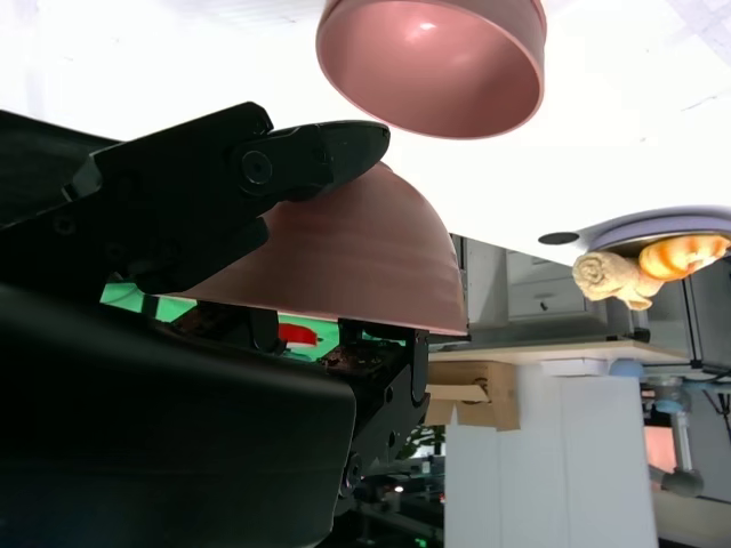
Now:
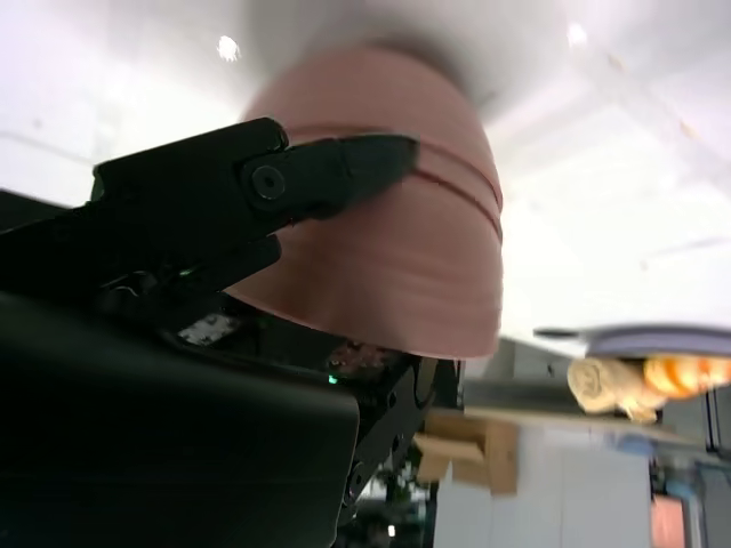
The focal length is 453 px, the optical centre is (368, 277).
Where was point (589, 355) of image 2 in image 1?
[590, 251]
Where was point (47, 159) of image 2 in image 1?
[111, 81]
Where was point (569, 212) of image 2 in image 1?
[579, 87]
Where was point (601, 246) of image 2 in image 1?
[604, 123]
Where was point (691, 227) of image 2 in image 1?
[682, 90]
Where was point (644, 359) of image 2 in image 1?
[639, 249]
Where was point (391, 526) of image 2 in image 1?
[398, 486]
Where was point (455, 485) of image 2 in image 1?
[461, 427]
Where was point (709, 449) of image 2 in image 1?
[693, 363]
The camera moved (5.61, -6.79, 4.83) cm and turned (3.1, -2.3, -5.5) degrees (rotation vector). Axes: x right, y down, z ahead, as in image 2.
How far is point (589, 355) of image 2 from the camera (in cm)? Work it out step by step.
Match in image 1: (590, 251)
Lens distortion: small
With the camera's turn undone = (590, 251) rotated by (-3.1, 2.3, 5.5) degrees = (613, 298)
Disparity in y = 298 - 355 = -57 px
Pixels from centre = 298 - 277 = 21 px
Depth = (focal length · move down - pixels from centre · move ahead) / disparity = (453 · (-6.79) - 21 · 4.83) / (-57) = (-3075.87 - 101.43) / (-57) = -3177.3 / (-57) = 55.7 cm
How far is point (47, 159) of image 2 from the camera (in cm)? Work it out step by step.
Match in image 1: (111, 81)
Lens distortion: small
With the camera's turn undone = (111, 81) rotated by (-3.1, 2.3, 5.5) degrees = (158, 91)
Disparity in x = 158 - 47 = 111 px
Pixels from centre = 158 - 368 = -210 px
Depth = (focal length · move right - pixels from centre · move ahead) / disparity = (453 · 5.61 - (-210) · 4.83) / 111 = (2541.33 - (-1014.3)) / 111 = 3555.63 / 111 = 32.0 cm
